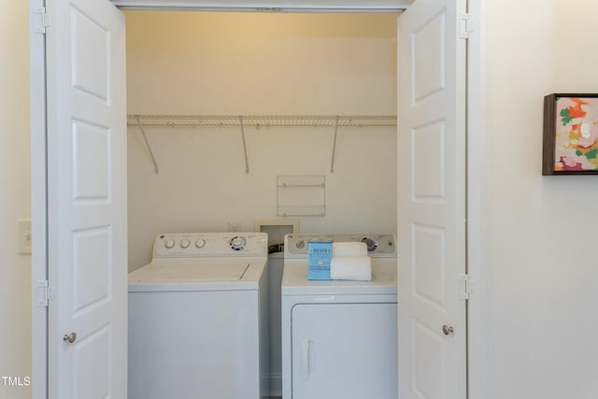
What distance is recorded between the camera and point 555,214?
1.41 m

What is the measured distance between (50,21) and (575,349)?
7.84 ft

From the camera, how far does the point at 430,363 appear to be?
1379 millimetres

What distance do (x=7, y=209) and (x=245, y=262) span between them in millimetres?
1319

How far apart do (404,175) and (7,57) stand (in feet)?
5.77

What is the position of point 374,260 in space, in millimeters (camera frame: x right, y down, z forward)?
(522, 421, 2314)

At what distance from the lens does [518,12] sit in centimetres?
138

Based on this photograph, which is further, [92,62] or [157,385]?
[157,385]

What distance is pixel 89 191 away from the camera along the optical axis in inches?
50.9

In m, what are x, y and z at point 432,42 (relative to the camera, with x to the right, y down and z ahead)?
(0.53, -0.63, 1.34)

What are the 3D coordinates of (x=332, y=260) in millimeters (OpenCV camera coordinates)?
(189, 346, 1903)

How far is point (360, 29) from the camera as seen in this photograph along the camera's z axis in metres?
2.58

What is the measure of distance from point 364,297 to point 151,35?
243cm

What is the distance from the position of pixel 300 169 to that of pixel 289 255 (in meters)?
0.69

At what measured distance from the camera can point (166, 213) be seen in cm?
259

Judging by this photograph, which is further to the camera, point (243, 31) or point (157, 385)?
point (243, 31)

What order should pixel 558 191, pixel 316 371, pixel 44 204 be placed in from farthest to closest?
pixel 316 371 > pixel 558 191 > pixel 44 204

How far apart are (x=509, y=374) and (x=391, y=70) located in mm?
2101

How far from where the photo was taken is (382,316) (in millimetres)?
1767

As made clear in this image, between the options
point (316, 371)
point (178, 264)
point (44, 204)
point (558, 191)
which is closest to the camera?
point (44, 204)

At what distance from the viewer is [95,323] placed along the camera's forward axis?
1329mm

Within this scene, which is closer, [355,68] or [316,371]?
[316,371]

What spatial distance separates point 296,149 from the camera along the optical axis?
2.60 metres
